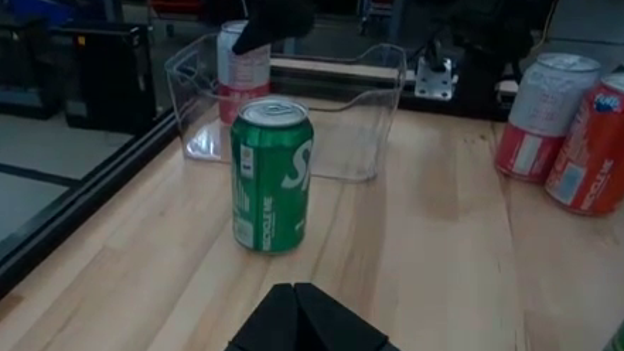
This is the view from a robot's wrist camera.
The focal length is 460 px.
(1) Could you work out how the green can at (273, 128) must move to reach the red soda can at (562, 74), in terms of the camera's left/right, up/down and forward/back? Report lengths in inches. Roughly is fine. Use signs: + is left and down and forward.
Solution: (-11, -3, +4)
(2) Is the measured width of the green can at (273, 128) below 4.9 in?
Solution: yes
